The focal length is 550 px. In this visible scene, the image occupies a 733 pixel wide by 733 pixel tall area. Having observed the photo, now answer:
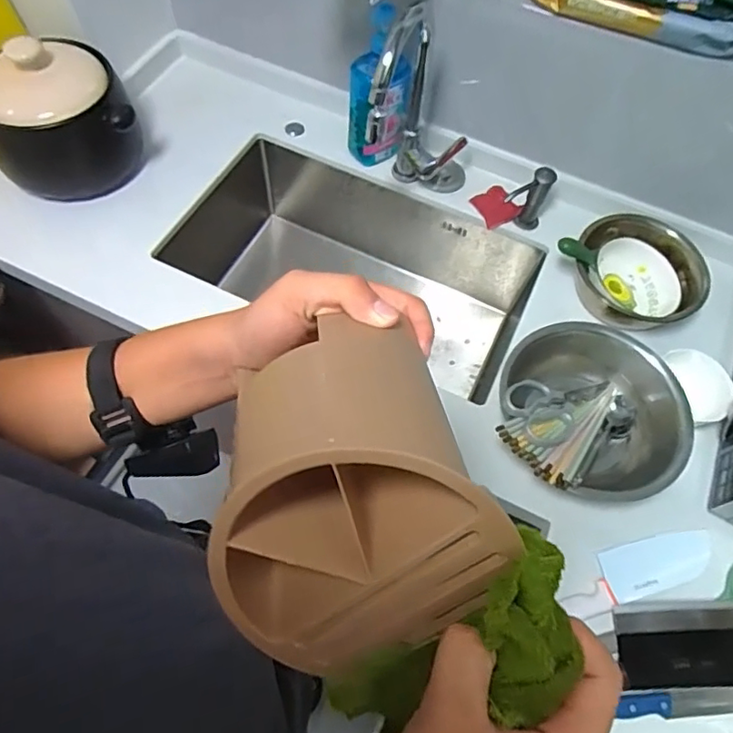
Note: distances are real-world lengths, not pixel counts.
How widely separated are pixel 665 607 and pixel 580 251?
51.4 cm

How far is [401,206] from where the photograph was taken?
1085 mm

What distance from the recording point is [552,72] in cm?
101.7

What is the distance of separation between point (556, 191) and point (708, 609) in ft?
2.350

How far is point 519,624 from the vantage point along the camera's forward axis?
0.222m

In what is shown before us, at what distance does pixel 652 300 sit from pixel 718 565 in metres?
0.432

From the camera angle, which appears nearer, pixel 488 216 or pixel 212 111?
pixel 488 216

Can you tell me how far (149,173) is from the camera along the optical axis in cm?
128.5

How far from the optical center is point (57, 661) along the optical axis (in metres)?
0.244

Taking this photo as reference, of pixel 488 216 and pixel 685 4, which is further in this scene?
pixel 488 216

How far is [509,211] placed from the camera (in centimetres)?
98.7

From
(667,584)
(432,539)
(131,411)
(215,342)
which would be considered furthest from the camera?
(667,584)

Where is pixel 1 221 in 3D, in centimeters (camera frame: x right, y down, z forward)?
(-84.4, -33.6, 127.3)

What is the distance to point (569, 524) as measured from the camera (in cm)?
75.0

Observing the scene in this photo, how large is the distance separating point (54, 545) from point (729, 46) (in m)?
0.959

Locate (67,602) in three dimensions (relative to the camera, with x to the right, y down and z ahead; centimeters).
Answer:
(-14.5, 11.4, 26.6)

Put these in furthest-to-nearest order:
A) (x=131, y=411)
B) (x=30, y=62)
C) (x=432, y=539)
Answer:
(x=30, y=62) → (x=131, y=411) → (x=432, y=539)

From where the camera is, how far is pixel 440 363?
1.126 metres

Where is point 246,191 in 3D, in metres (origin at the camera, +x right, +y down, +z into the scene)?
(-0.261, -0.383, 1.198)

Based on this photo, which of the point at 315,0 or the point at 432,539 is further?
the point at 315,0

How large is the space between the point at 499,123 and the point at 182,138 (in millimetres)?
692

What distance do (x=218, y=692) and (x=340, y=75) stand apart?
1279 millimetres

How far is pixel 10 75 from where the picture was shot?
2.672 feet
